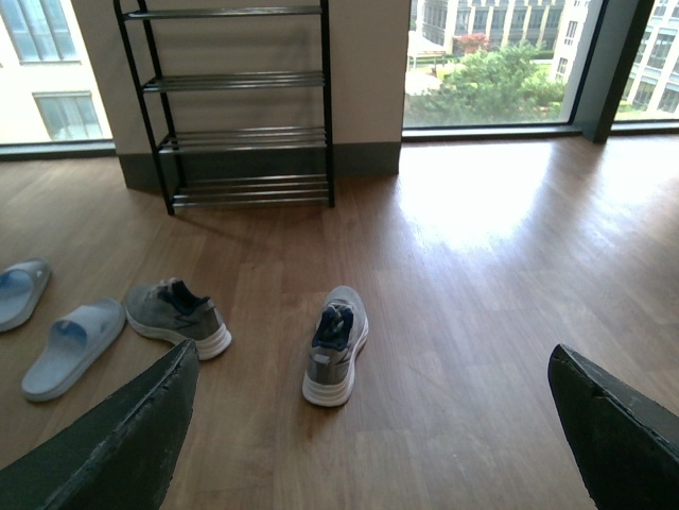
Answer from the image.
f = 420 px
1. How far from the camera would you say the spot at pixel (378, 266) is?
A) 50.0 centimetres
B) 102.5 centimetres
B
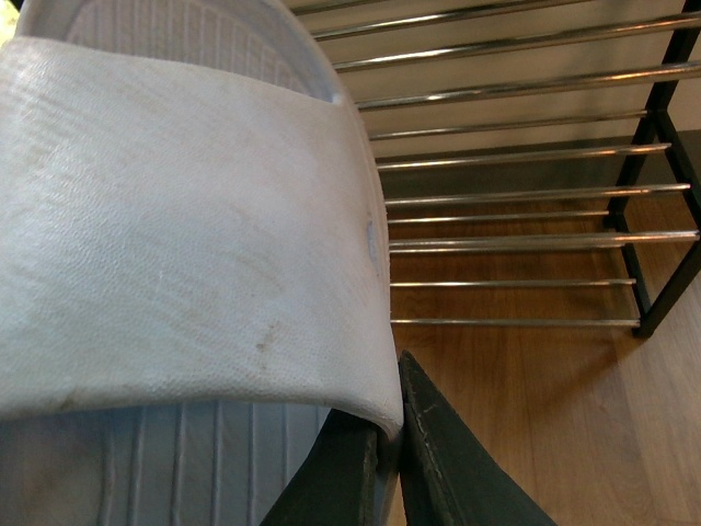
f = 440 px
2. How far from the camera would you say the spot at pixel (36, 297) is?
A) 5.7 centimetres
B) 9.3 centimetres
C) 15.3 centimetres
A
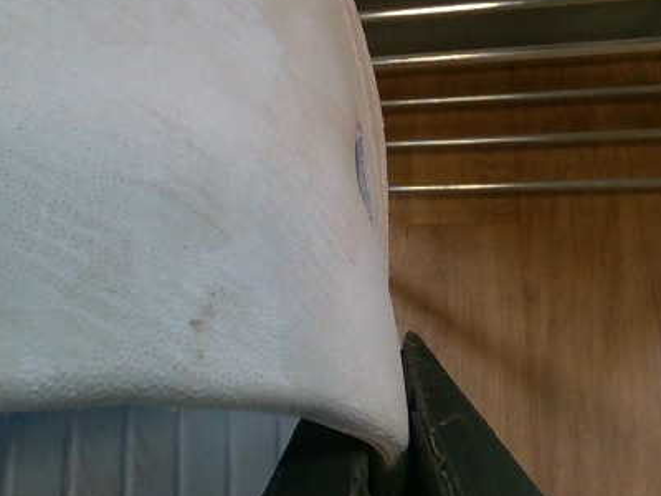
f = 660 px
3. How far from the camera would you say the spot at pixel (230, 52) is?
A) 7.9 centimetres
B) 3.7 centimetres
A
